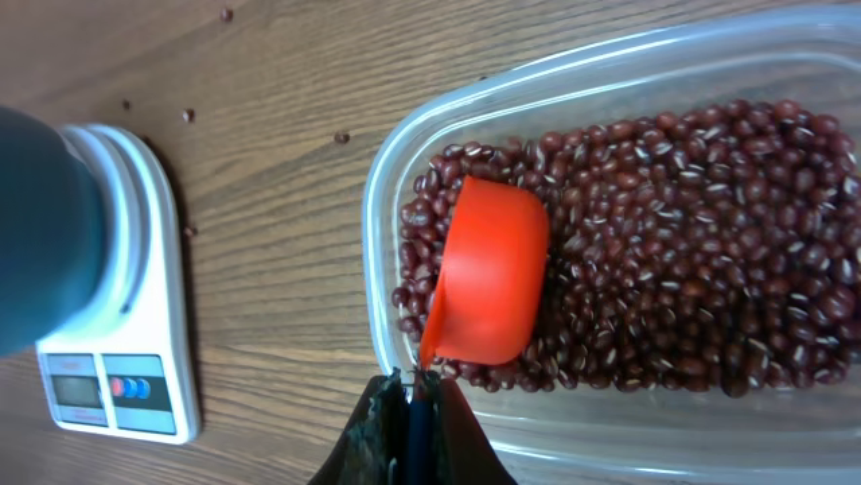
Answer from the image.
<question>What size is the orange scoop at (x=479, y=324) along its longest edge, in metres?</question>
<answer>0.058 m.</answer>
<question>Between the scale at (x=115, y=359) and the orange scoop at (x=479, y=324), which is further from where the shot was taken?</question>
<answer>The scale.</answer>
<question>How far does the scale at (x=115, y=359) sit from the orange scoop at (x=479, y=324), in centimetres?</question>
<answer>29.1 cm.</answer>
